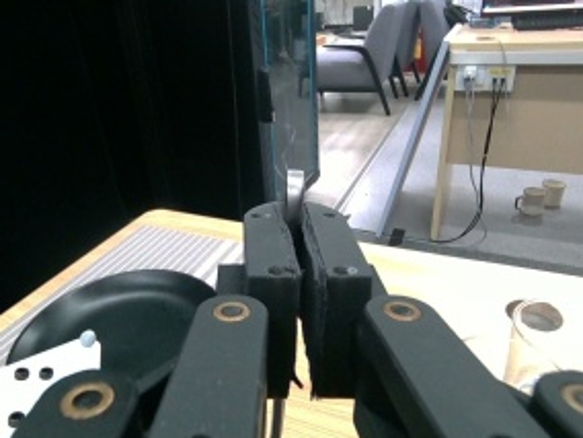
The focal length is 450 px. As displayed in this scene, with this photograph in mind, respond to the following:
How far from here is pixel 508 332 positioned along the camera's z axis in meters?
0.449

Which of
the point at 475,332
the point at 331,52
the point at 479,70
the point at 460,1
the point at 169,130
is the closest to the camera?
the point at 475,332

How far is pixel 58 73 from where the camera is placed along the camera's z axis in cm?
124.8

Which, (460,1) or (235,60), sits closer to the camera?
(235,60)

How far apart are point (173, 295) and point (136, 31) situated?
47.10 inches

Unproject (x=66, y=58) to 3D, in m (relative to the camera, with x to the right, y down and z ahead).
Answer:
(-0.669, -0.477, 1.263)

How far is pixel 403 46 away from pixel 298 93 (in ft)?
6.984

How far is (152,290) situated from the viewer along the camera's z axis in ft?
1.650

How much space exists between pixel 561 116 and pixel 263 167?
0.978 m

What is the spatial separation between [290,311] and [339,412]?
0.330 m

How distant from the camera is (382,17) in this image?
3.249 metres

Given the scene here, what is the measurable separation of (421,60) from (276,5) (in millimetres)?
2892

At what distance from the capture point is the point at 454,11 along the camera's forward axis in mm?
3537

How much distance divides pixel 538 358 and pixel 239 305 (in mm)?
310

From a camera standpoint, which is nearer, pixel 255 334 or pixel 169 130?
pixel 255 334

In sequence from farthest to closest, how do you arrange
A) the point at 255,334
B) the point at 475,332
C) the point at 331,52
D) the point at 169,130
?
1. the point at 331,52
2. the point at 169,130
3. the point at 475,332
4. the point at 255,334

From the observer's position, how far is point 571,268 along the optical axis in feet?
5.386

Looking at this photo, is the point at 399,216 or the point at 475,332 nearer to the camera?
the point at 475,332

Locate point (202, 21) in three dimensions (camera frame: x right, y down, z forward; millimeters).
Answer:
(-281, -617, 1364)

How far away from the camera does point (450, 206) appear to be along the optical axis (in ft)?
6.842

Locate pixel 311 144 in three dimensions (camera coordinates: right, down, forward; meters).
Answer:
(0.088, -0.353, 2.139)

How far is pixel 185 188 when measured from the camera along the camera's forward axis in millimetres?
1701

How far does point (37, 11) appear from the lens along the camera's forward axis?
1148mm
